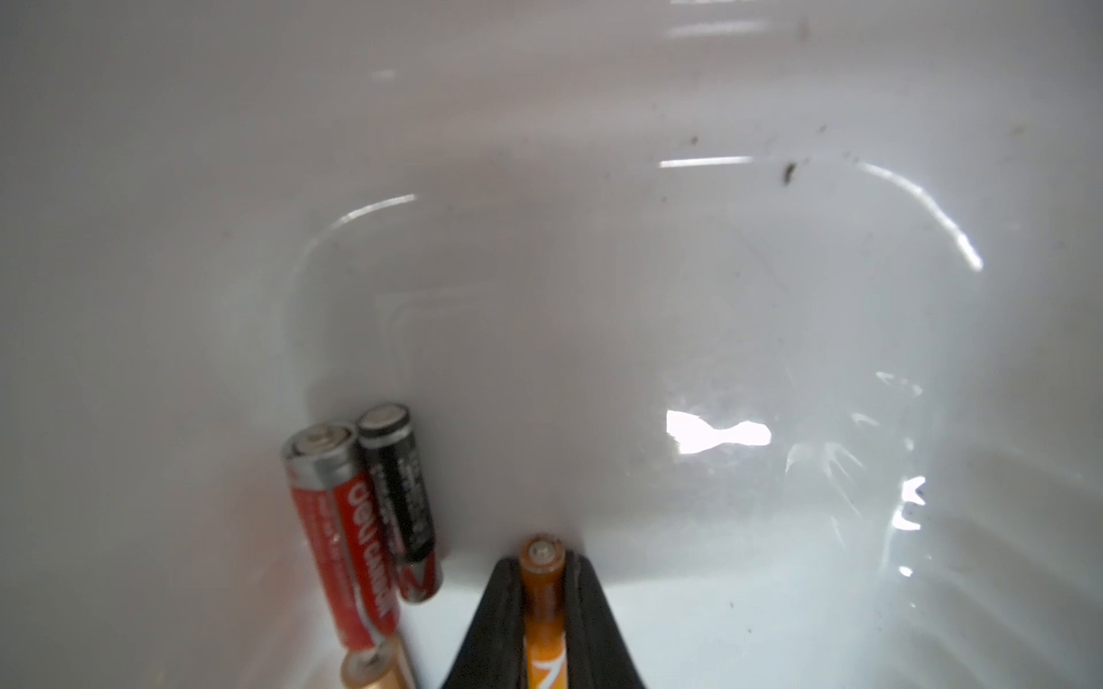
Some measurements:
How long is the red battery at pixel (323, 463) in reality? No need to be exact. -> 2 inches.
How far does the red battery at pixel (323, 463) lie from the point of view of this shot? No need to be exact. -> The depth is 3 inches.
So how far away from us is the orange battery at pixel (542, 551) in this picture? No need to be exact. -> About 3 inches from the camera.
